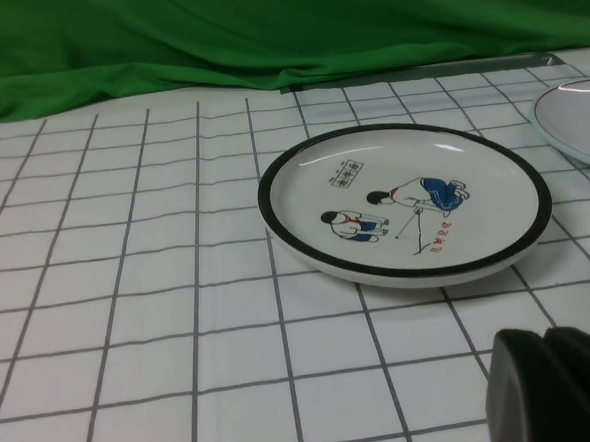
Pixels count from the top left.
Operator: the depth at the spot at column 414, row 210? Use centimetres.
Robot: 39.4 centimetres.
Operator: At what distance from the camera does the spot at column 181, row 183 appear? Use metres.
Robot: 0.451 metres.
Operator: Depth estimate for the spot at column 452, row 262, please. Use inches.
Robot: 13.7 inches.
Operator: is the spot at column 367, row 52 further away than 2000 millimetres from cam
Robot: No.
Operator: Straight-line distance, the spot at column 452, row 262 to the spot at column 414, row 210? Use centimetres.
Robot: 5.8 centimetres.
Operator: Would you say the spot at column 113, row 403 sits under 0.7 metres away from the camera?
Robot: Yes.
